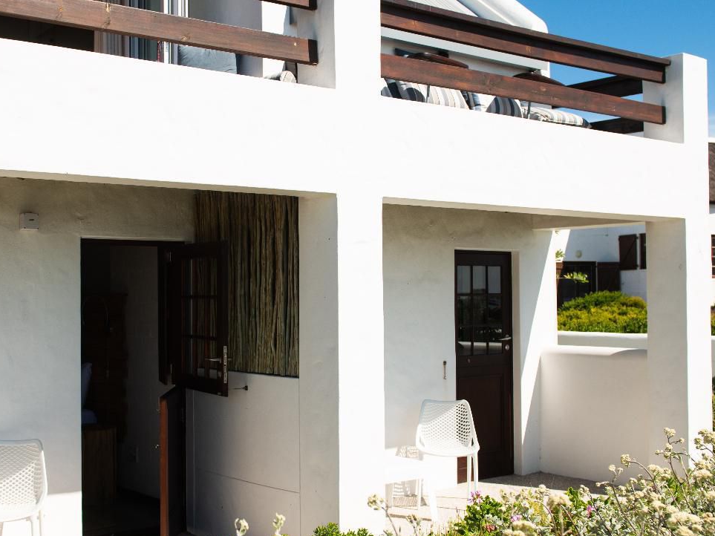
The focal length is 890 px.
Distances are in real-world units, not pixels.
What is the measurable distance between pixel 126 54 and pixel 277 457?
3771mm

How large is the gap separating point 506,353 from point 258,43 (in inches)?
237

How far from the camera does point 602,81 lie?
931 cm

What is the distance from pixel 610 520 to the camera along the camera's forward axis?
4720mm

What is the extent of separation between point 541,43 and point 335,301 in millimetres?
3154

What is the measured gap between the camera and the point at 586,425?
10.6 meters

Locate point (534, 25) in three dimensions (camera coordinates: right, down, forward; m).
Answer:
(2.41, -3.33, 12.60)

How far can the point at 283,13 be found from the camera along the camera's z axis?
7.97 metres

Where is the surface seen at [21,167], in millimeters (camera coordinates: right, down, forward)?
(-1892, -570, 4878)

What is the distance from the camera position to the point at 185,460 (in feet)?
26.5

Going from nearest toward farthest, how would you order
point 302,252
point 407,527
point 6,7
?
point 6,7
point 302,252
point 407,527

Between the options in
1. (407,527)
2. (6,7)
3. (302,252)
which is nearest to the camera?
(6,7)

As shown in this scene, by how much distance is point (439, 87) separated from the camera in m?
7.21

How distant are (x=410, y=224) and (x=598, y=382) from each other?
9.45 feet

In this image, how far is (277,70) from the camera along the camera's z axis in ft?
24.2

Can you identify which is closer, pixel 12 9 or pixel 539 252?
pixel 12 9

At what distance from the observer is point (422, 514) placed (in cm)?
879

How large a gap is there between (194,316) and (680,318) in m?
4.80

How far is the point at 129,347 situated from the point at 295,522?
4025mm

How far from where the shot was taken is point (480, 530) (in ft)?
21.1

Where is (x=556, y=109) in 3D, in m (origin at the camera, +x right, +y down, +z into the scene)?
(2.29, -1.84, 10.70)

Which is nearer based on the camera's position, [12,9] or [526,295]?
[12,9]
